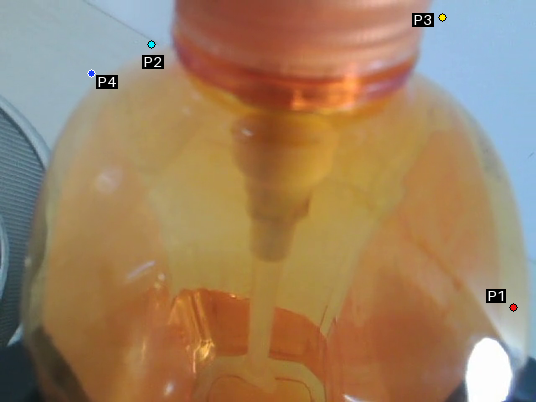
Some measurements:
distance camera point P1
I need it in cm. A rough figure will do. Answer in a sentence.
The distance from the camera to point P1 comes out to 40 cm.
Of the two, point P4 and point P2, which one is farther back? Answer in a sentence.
Of the two, point P4 and point P2, the farther is point P2.
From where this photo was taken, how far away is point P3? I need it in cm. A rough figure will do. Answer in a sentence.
Point P3 sits 34 cm from the camera.
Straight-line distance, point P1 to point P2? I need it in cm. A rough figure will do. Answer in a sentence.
In the real scene, point P1 and point P2 are separated by 45 cm, point to point.
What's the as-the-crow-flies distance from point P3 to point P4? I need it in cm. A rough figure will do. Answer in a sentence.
In the real scene, point P3 and point P4 are separated by 30 cm, point to point.
